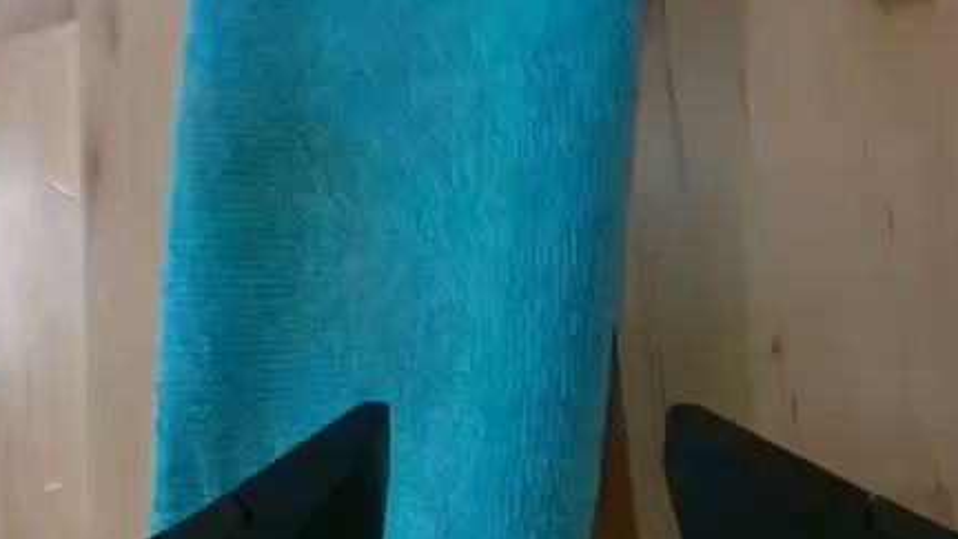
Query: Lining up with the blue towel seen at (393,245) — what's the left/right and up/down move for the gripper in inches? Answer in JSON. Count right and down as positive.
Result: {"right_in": -1.1, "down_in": -0.7}
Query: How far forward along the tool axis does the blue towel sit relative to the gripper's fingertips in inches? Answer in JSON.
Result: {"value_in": 1.9}
